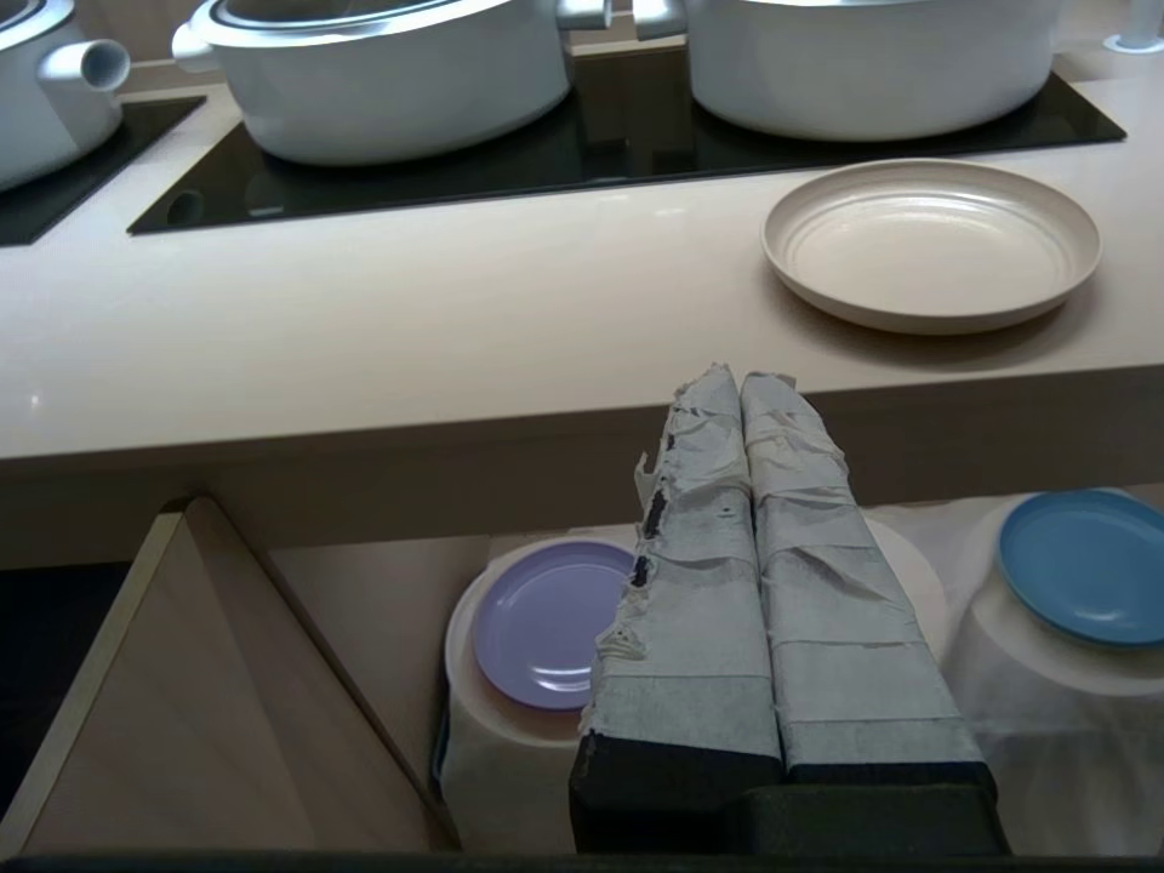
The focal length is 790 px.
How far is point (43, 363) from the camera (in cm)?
51.0
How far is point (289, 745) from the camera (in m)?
0.519
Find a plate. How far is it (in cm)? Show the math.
Pixel: (928, 246)
Edges: (764, 246), (1100, 246)
Apparent size = 1100 - 764 = 336 px
True size: about 19.9 cm
Distance from the camera = focal length * true size / apparent size = 790 * 19.9 / 336 = 46.8 cm
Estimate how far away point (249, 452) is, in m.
0.435
